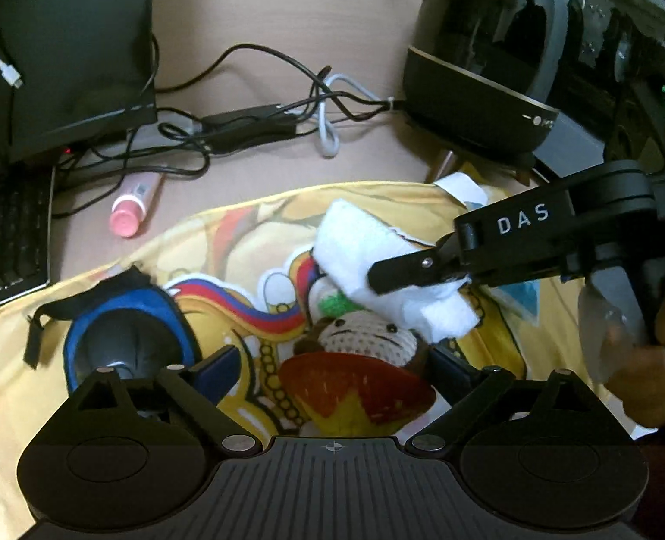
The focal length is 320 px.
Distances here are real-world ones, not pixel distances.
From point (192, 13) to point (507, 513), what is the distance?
1.490 ft

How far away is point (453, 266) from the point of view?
134 millimetres

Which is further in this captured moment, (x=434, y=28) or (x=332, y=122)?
(x=332, y=122)

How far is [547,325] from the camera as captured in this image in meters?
0.243

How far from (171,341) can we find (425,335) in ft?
0.489

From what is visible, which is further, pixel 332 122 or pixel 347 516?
pixel 332 122

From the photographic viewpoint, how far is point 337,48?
37.3 centimetres

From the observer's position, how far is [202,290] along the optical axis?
0.721 ft

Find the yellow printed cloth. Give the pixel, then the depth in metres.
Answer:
(211,245), 0.248 metres

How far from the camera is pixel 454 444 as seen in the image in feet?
0.197

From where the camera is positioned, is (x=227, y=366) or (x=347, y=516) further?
(x=227, y=366)

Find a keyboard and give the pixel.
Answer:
[13, 229]

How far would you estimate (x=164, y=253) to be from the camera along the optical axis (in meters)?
0.231

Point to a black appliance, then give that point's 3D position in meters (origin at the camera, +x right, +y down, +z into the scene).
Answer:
[483, 94], at (0.149, -0.174, 0.261)

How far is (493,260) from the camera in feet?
0.350

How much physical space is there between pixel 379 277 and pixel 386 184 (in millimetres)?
191

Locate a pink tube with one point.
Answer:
(132, 202)

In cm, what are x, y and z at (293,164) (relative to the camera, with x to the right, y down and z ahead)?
(-4.4, -11.8, 34.7)

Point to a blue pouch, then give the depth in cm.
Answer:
[126,344], 15.2 cm

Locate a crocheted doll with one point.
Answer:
(367, 337)

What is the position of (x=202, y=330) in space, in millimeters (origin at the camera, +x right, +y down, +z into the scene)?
(-86, 40, 199)

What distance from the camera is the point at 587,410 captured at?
6.1 cm

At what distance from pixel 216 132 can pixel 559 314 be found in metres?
0.401
